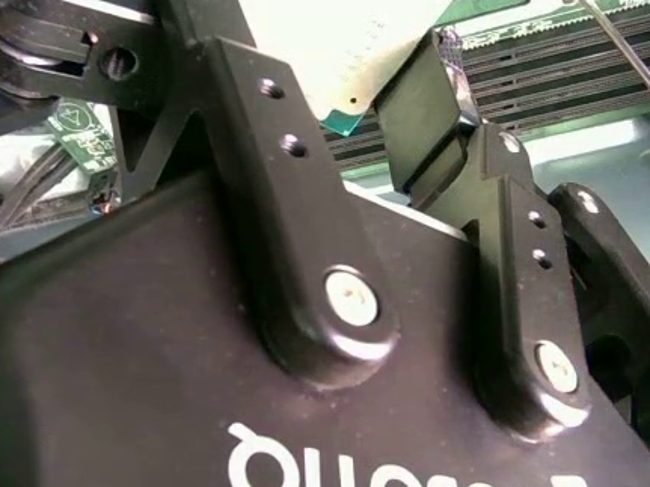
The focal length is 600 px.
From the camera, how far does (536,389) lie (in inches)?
3.06

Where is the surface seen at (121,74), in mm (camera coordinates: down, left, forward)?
(-33, 40, 120)

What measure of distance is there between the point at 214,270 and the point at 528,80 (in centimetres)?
17.2

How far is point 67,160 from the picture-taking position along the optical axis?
262 mm

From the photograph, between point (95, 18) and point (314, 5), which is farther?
point (314, 5)

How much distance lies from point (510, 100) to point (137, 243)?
0.180 metres

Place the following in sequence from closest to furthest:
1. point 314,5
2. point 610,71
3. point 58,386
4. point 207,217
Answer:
point 58,386 → point 207,217 → point 314,5 → point 610,71

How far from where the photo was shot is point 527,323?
3.39 inches

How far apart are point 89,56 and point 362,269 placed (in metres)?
0.073

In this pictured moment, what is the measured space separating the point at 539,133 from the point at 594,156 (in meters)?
0.022

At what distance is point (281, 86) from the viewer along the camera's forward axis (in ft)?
0.319

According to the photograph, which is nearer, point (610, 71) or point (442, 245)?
point (442, 245)

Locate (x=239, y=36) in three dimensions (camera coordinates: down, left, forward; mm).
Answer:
(-38, 16, 112)

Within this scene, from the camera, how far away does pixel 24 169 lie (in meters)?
0.275

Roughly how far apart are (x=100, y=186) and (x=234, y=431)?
0.241m

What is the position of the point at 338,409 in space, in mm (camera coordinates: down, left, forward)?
(19, -2, 69)

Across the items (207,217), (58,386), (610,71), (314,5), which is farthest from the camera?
(610,71)

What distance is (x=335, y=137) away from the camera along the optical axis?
0.759ft

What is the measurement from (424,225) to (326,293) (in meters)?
0.037

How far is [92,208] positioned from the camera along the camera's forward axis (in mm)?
285

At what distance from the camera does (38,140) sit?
26.1 centimetres

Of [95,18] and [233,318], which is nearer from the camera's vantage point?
[233,318]

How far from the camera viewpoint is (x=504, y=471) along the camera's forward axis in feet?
0.246
